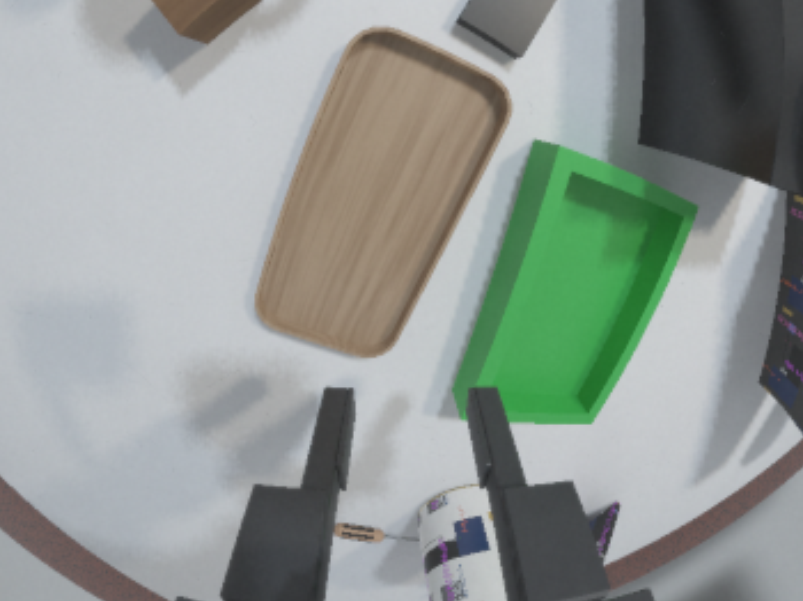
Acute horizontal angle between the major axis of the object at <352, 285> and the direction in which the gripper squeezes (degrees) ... 66
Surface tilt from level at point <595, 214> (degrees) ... 0
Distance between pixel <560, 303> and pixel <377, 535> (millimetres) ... 220
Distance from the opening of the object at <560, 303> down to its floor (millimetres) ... 16
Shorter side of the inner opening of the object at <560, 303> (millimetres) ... 68
